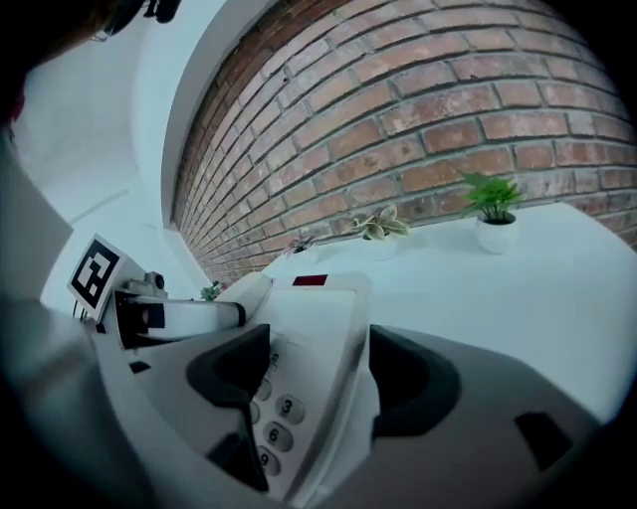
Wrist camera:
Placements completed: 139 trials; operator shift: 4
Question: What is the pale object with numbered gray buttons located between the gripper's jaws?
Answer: It is a telephone.

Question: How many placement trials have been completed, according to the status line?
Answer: A total of 139 placement trials have been completed.

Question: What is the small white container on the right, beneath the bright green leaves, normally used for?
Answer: It is normally used for holding a growing or decorative plant.

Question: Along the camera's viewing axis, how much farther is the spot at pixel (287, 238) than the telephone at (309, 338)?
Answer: ~402 mm

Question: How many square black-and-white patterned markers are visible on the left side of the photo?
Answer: One marker

